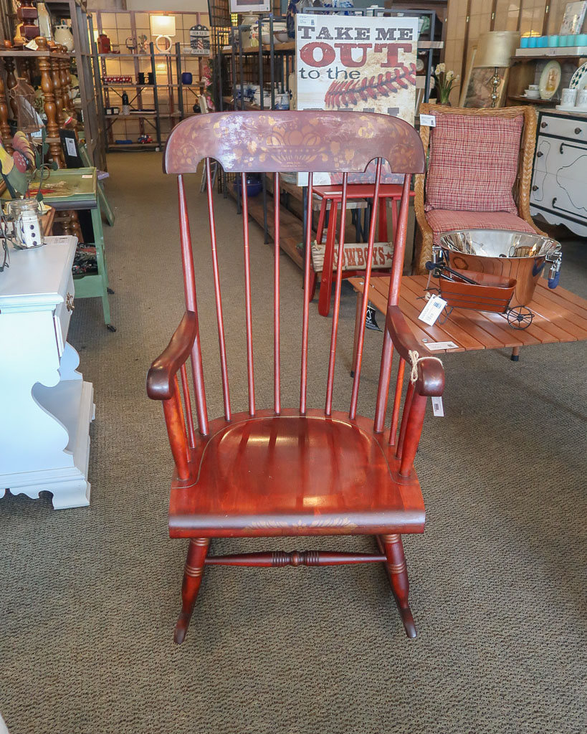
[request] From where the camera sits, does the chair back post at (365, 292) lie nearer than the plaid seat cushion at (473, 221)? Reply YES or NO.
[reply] YES
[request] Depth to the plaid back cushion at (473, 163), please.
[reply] about 3.96 metres
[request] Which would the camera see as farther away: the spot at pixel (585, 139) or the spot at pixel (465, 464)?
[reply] the spot at pixel (585, 139)
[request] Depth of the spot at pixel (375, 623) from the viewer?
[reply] about 2.46 metres
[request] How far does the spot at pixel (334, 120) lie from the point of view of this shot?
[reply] about 2.34 metres
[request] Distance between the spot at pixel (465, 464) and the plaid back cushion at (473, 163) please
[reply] about 1.55 metres
